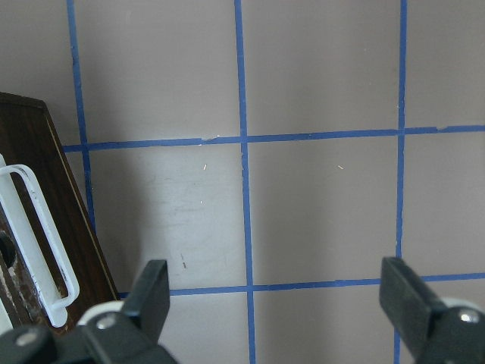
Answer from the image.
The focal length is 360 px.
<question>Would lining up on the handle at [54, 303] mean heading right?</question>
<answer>no</answer>
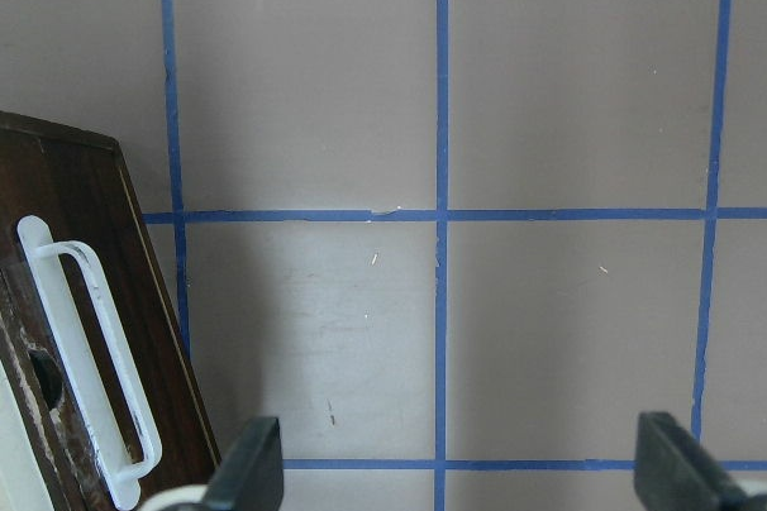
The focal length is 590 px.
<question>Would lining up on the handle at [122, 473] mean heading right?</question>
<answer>no</answer>
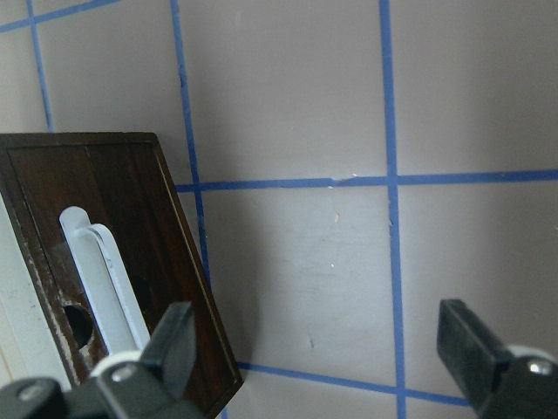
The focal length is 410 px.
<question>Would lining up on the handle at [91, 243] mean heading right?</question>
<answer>no</answer>
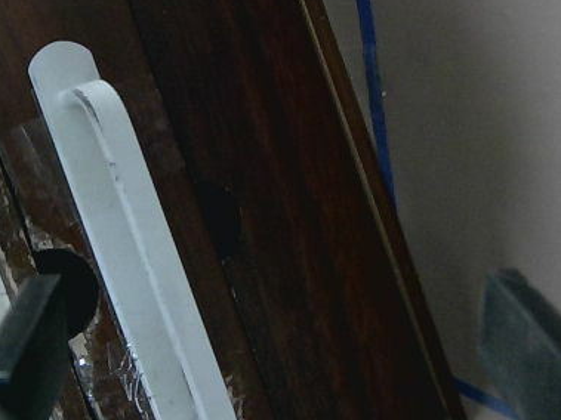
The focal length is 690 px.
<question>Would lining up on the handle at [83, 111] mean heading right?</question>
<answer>no</answer>
